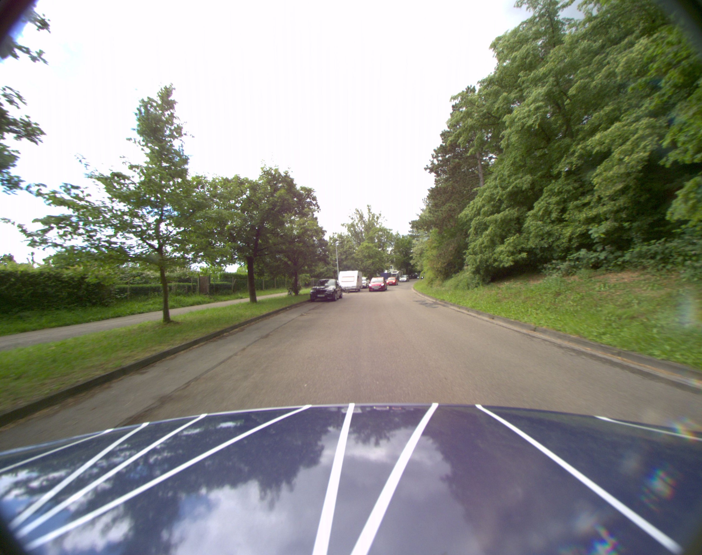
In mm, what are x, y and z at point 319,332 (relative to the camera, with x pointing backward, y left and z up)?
(-8021, 1062, -1681)

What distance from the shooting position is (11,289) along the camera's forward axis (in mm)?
10320

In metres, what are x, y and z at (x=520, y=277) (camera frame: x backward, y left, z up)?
(-13.44, -9.18, 0.16)

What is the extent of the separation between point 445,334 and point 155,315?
15718 millimetres

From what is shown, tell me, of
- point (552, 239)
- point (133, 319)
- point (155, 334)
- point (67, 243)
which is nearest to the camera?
point (67, 243)

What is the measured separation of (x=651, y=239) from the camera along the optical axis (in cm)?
730

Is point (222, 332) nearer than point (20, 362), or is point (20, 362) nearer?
point (20, 362)

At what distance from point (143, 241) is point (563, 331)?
39.4 feet

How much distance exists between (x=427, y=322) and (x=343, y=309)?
5013 mm

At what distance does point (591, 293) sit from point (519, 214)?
5766mm

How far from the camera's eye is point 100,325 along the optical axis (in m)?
11.7

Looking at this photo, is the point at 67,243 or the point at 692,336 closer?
the point at 692,336

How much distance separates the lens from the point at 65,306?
1198 cm

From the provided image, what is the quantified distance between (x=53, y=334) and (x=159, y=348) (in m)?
8.39

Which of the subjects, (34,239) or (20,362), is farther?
(34,239)

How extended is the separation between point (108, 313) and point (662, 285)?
873 inches

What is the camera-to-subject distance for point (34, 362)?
199 inches

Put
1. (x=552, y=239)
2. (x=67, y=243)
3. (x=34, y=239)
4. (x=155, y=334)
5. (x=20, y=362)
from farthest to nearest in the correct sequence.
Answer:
(x=552, y=239)
(x=155, y=334)
(x=67, y=243)
(x=34, y=239)
(x=20, y=362)

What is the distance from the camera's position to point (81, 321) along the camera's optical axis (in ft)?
38.0

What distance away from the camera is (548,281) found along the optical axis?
1042 centimetres

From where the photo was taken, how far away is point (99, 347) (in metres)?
6.52

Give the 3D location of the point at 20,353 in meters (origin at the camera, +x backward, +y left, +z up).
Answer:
(-6.25, 8.41, -1.86)

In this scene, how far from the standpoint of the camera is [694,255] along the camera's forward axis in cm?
637
